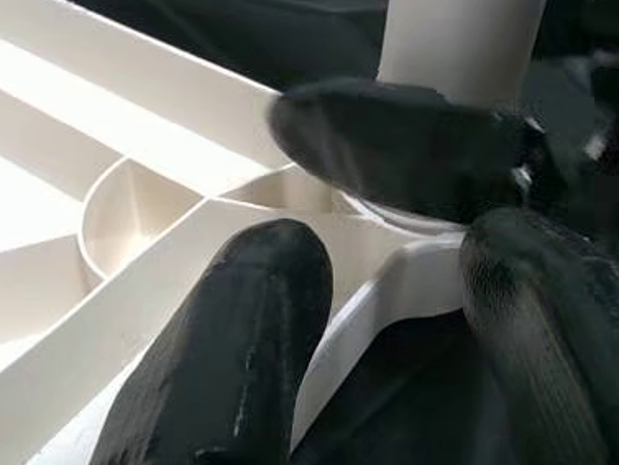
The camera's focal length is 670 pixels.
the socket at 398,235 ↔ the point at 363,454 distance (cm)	6
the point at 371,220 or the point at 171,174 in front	point at 371,220
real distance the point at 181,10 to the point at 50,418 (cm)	23
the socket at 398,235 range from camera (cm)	17
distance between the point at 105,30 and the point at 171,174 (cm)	8
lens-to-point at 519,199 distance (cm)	14
